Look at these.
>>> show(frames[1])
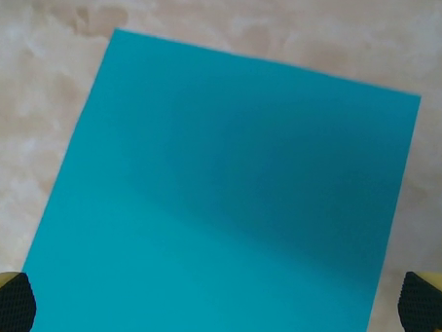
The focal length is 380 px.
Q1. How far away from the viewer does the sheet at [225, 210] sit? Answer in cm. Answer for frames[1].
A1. The estimated depth of the sheet at [225, 210] from the camera is 22.0 cm.

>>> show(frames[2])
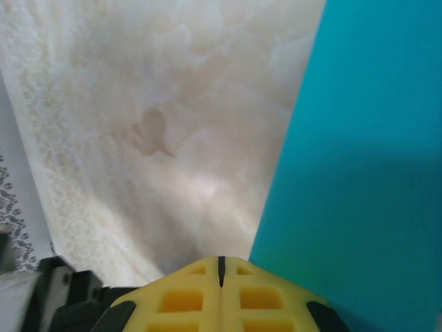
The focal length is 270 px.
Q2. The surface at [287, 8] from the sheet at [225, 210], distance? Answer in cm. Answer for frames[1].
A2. The surface at [287, 8] and the sheet at [225, 210] are 13.1 cm apart.

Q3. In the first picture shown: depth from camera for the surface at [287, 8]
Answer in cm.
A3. As far as I can tell, the surface at [287, 8] is 23.5 cm from the camera.

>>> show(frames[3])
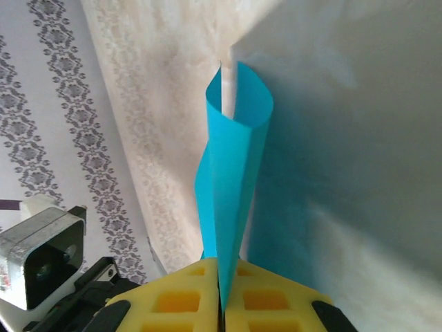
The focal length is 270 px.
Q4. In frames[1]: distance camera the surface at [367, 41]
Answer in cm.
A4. Along the camera's viewing axis, the surface at [367, 41] is 22.4 cm out.

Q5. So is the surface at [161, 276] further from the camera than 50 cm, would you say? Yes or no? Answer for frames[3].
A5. yes

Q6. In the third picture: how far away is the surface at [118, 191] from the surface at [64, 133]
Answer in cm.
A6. The distance of the surface at [64, 133] from the surface at [118, 191] is about 19.1 cm.

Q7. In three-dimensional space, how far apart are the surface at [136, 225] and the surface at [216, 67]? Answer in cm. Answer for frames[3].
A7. The distance separating the surface at [136, 225] and the surface at [216, 67] is roughly 68.3 cm.

